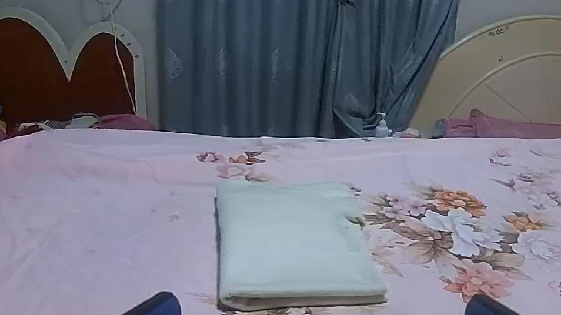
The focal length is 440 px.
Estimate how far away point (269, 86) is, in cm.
192.7
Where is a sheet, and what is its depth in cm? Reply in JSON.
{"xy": [59, 228], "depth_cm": 53.1}
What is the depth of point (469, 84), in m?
2.059
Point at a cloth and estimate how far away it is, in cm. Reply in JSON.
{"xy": [294, 247], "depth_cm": 51.6}
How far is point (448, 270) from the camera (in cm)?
54.2
